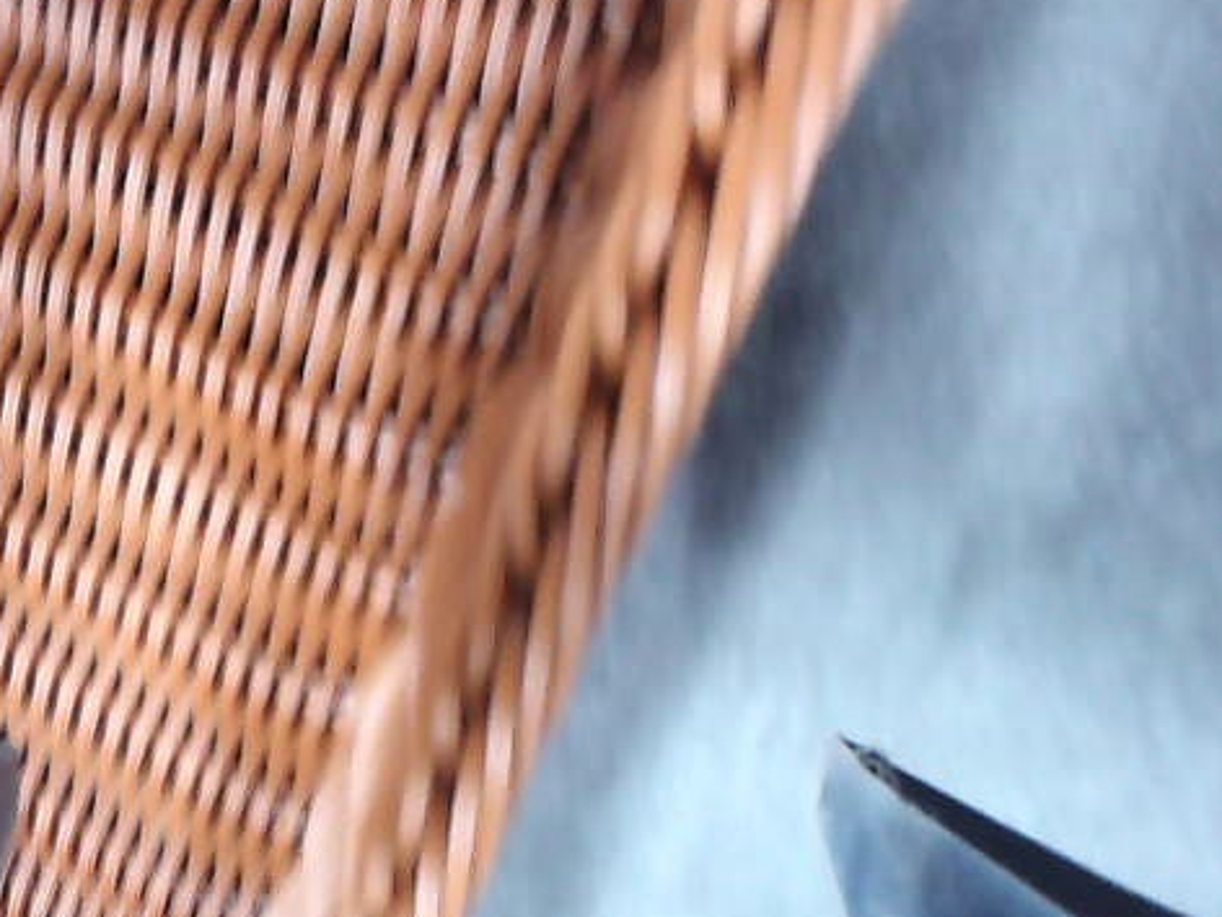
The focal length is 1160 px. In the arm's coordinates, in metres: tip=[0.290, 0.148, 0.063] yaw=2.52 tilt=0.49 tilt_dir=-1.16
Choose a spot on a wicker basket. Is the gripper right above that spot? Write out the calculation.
Wicker basket: pixel (161, 348)
Spot straight below the gripper: (590, 662)
Error right in the picture ≈ -0.070 m
Error up in the picture ≈ 0.048 m
Picture right, in the arm's axes = (cos(yaw), sin(yaw)) = (cos(2.52), sin(2.52)) = (-0.813, 0.582)
Picture up, in the arm's axes = (-sin(yaw), cos(yaw)) = (-0.582, -0.813)
Move = error right × picture right + error up × picture up = -0.070 × (-0.813, 0.582) + 0.048 × (-0.582, -0.813) = (0.029, -0.080) m
New position = tip + move = (0.290, 0.148) + (0.029, -0.080) = (0.319, 0.068) m
Length of the move = √(0.029² + (-0.080)²) = 0.085 m
Lined up (within 0.02 m)? 0.085 ≥ 0.02, so no
